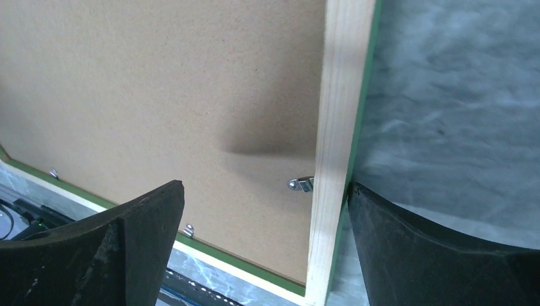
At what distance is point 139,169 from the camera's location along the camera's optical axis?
0.240m

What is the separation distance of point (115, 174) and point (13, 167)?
0.751 ft

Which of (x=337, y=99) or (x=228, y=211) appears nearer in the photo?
(x=337, y=99)

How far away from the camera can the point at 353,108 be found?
0.114m

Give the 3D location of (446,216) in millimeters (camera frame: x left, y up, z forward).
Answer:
(-85, -32, 136)

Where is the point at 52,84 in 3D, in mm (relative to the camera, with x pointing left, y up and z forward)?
(185, 56, 227)

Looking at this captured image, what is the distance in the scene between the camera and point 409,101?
0.114m

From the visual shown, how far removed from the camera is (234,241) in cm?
24.0

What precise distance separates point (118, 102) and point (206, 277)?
0.220m

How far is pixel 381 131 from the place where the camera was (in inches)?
4.98

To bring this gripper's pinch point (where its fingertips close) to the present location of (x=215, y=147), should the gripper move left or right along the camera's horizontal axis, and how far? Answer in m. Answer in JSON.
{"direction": "left", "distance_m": 0.033}

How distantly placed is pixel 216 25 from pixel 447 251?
0.127 m

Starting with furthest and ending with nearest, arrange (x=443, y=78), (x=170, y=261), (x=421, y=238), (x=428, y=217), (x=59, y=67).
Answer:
(x=170, y=261) → (x=59, y=67) → (x=428, y=217) → (x=443, y=78) → (x=421, y=238)

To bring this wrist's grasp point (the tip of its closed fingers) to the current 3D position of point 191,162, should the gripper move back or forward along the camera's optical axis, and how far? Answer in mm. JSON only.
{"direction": "forward", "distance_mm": 52}

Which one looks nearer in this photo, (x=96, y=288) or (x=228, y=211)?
(x=96, y=288)

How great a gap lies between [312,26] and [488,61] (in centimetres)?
6.4

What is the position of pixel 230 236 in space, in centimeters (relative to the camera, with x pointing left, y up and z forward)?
(3.8, -7.2, 23.7)

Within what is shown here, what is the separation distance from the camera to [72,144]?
272mm

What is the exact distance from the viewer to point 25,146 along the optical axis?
0.333 m

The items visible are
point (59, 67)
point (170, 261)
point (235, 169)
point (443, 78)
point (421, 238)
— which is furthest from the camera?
point (170, 261)

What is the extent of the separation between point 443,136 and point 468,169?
0.064 ft

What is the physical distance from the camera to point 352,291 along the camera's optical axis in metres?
0.207

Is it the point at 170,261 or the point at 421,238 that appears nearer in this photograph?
the point at 421,238

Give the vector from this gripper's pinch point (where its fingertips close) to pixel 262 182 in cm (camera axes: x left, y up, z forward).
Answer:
(0.2, -0.1, 3.1)

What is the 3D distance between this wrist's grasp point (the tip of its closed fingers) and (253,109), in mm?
42

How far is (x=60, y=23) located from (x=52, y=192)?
326 mm

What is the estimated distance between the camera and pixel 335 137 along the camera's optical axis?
0.125 m
